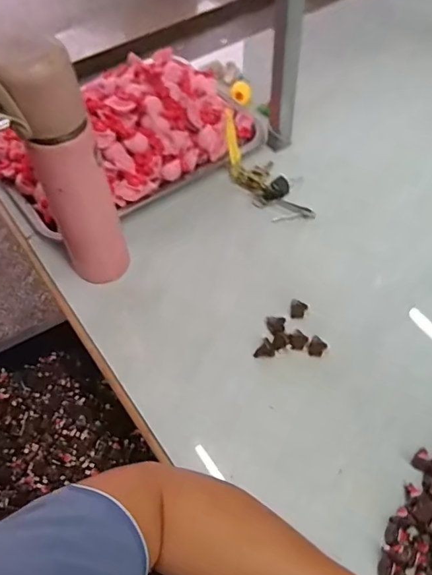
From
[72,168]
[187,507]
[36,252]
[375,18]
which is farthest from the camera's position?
[375,18]

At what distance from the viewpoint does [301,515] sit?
43.2 cm

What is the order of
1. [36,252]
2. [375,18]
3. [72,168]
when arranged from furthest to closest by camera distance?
1. [375,18]
2. [36,252]
3. [72,168]

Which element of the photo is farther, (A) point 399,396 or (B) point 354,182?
(B) point 354,182

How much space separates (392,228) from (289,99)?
0.22m

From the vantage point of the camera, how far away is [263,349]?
1.756 feet

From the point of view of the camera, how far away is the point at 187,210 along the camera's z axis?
0.67 meters

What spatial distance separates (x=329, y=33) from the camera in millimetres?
862

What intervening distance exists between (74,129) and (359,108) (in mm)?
462

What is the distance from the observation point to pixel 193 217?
66.0 cm

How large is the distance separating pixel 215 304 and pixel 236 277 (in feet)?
0.16

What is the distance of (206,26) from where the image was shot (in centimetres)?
230.8

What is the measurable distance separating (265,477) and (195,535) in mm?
96

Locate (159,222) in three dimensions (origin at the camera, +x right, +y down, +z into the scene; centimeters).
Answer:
(-7.2, -8.0, 65.1)

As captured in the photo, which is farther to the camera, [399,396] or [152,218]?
[152,218]

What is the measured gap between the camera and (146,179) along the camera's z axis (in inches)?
26.31

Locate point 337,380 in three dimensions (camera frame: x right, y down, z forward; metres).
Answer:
(0.134, 0.104, 0.518)

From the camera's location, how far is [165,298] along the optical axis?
588mm

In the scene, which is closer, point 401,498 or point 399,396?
point 401,498

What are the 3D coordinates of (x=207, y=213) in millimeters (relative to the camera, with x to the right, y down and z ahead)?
(-10, -94, 664)

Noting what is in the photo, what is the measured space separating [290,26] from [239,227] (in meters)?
0.23

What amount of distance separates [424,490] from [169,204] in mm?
463

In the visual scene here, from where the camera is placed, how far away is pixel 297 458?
0.47m
